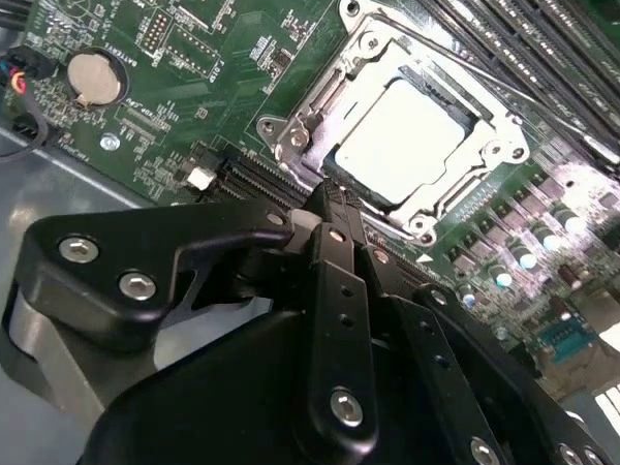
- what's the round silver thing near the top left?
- a coin cell battery
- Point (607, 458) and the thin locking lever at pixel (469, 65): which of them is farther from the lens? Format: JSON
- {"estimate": "thin locking lever at pixel (469, 65)"}
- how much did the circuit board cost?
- can't tell from the photo
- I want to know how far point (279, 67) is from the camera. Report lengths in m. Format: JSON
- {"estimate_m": 0.160}
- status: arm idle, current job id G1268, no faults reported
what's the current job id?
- the current job id is G1268.
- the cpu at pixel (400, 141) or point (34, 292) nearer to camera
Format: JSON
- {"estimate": "point (34, 292)"}
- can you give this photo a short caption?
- black robot gripper over a green motherboard
